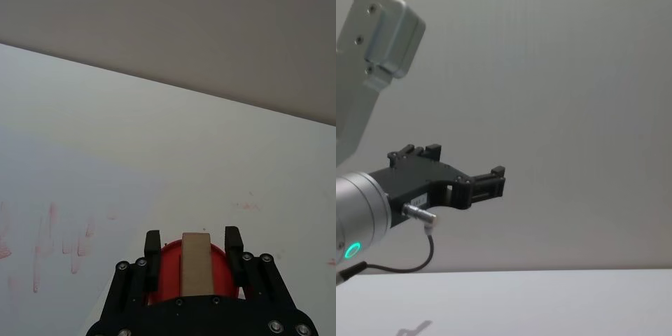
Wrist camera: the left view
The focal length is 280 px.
<question>I need to know which is nearer the camera, the stamp at <197, 260> or the paper at <68, 175>. Tell me briefly.</question>
<answer>The stamp is nearer the lens.</answer>
<question>I need to know which is nearer the camera, the spot at <156, 117> or the spot at <119, 174>. Tell me briefly.</question>
<answer>The spot at <119, 174> is nearer the lens.</answer>
<question>I need to know which is nearer the camera, the spot at <99, 196> or the spot at <293, 98>. Tell me briefly.</question>
<answer>The spot at <99, 196> is nearer the lens.</answer>
<question>From this vantage point, how far off is the spot at <83, 110> in metres? Tell me briefly.</question>
<answer>Roughly 0.341 m from the viewpoint.</answer>
<question>Distance from the stamp at <197, 260> to the paper at <68, 175> in metres? Tell me briefly.</question>
<answer>Estimated: 0.168 m.</answer>
